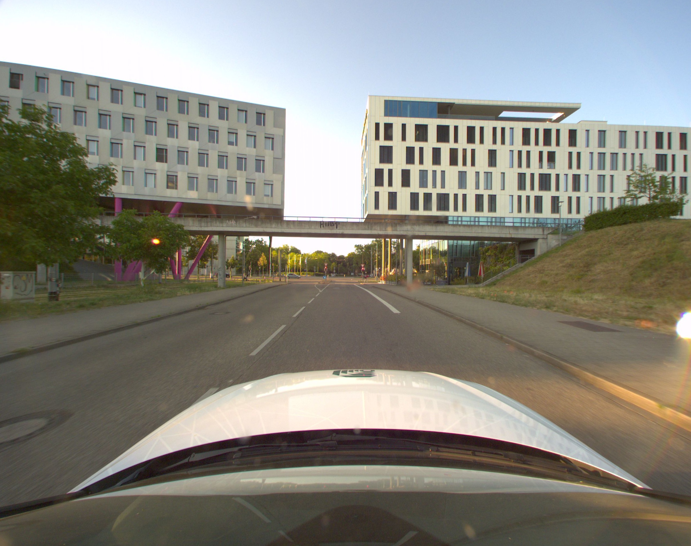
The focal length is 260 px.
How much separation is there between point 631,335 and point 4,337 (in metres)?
13.6

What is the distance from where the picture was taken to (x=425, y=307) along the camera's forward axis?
11005mm

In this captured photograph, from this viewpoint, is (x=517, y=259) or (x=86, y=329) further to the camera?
(x=517, y=259)

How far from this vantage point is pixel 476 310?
913 centimetres

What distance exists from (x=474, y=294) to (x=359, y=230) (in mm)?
14745

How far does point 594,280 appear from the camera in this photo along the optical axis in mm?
16470

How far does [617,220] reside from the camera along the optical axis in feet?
73.1

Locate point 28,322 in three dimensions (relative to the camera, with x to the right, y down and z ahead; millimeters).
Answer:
(-9292, 1453, 7473)

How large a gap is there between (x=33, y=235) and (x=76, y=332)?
4707 millimetres

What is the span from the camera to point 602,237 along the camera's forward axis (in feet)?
70.3

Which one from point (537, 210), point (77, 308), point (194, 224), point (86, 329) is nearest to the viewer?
point (86, 329)

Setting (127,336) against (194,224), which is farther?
(194,224)

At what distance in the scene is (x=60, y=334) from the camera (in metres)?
6.30

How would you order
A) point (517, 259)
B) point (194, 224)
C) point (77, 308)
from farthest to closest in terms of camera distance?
point (517, 259)
point (194, 224)
point (77, 308)

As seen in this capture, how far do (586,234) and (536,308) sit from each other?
2115 cm

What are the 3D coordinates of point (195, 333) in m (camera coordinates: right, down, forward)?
(-4.04, 1.60, 6.75)

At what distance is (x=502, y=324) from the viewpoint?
21.6ft

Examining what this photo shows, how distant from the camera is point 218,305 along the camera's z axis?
42.8 feet

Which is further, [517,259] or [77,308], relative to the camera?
[517,259]

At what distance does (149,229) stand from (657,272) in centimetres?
3107

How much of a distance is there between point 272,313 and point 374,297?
7.52 m

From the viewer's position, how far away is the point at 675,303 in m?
9.70

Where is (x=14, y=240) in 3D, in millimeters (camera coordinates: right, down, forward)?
(-11915, -1089, 9179)
